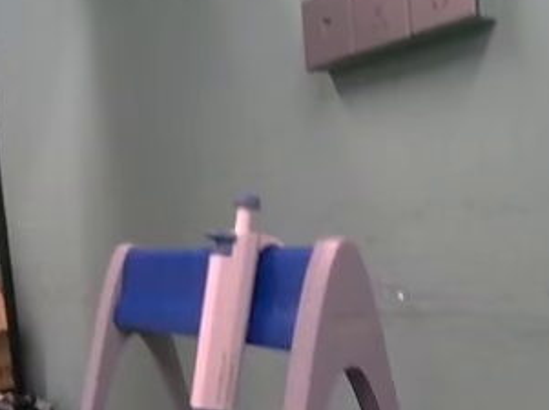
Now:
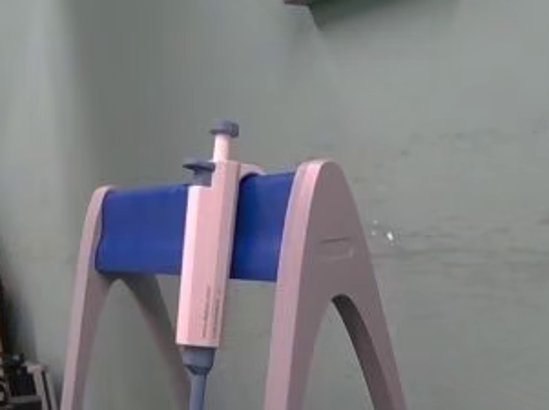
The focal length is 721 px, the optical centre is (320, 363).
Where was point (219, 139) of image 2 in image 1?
[242, 211]
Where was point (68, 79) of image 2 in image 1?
[94, 128]
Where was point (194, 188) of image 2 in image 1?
[215, 257]
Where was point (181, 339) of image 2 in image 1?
[196, 402]
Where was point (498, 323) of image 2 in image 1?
[505, 388]
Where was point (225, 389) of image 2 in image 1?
out of view
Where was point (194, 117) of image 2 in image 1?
[214, 171]
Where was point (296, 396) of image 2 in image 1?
out of view
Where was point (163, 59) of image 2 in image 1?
[187, 114]
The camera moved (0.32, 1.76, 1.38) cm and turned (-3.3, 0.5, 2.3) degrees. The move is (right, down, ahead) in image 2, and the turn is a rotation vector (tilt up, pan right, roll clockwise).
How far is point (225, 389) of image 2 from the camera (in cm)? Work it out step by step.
In image 1: out of view, so can't triangulate
Depth: about 119.7 cm
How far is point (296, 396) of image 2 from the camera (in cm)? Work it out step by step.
In image 1: out of view, so can't triangulate
Depth: about 42.0 cm
